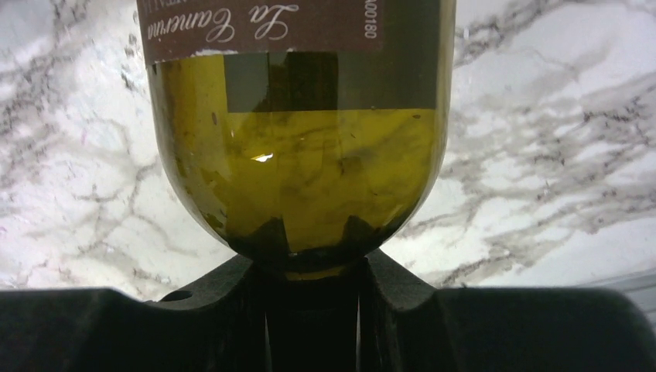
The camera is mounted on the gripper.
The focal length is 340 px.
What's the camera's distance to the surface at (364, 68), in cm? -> 7.1 cm
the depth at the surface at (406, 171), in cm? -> 8.1 cm
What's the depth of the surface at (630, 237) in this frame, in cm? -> 23.1 cm
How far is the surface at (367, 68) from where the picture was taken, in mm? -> 71 mm
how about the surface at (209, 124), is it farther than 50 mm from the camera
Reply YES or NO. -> YES
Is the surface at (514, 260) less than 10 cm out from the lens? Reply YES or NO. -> NO
